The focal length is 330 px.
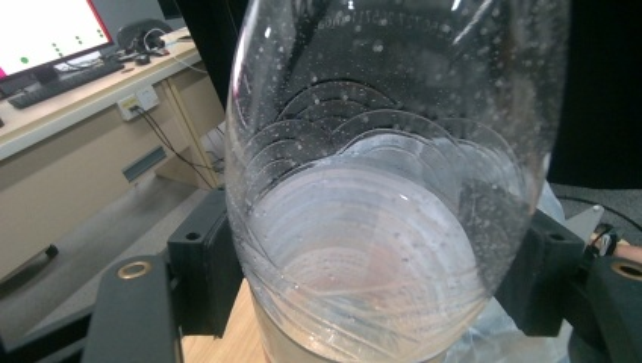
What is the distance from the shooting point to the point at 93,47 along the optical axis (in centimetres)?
152.6

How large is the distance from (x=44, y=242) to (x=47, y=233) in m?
0.04

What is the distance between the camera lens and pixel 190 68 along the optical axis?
153.6 centimetres

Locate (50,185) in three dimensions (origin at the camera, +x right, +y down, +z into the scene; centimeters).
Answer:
(-100.5, 1.3, 121.0)

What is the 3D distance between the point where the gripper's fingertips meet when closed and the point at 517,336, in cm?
16.1

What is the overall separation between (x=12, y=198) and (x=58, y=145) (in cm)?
22.7

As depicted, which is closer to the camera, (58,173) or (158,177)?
(58,173)

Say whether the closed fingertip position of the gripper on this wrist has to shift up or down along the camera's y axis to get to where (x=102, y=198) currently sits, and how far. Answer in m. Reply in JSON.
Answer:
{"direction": "down", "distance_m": 0.064}

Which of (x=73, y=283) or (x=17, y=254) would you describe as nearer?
(x=17, y=254)

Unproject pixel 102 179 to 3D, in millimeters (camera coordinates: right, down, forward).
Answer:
(-906, -11, 1349)

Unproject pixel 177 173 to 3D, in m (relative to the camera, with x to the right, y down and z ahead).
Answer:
(-0.840, -0.051, 1.923)

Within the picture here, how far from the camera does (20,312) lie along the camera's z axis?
56.11 inches

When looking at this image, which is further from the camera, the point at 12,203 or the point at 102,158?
the point at 102,158

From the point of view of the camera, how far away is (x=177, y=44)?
1.64m

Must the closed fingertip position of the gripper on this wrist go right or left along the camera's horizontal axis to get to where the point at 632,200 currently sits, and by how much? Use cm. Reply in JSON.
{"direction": "right", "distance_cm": 109.6}

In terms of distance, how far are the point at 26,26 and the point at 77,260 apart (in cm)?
106.5

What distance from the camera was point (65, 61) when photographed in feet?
4.76

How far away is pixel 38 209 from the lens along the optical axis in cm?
119.7

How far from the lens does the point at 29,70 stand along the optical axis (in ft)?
4.47

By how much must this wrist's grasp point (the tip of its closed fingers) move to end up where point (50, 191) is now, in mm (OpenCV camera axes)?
(-1018, 28, 1101)

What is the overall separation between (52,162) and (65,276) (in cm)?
67.3

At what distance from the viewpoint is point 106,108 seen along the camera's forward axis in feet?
4.25

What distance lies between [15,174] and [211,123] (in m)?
0.82

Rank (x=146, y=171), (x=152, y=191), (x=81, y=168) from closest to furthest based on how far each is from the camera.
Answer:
1. (x=81, y=168)
2. (x=146, y=171)
3. (x=152, y=191)

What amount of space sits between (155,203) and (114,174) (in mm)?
533

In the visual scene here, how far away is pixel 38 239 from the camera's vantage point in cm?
122.0

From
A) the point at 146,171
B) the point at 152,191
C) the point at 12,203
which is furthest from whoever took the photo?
the point at 152,191
